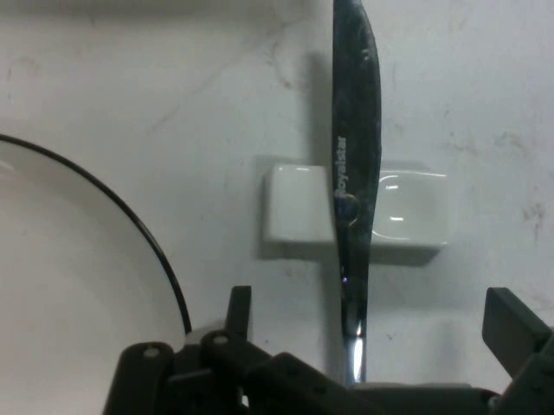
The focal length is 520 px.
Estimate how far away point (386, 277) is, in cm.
20.9
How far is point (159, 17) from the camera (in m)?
0.222
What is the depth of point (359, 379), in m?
0.199
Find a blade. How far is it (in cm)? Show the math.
Location: (357, 81)
Endpoints: (334, 192), (376, 192)
Apparent span = 376 − 334 = 42 px
Actual span ≈ 1.6 cm
Depth = focal length × actual span ÷ apparent span = 520 × 1.6 ÷ 42 = 19.8 cm
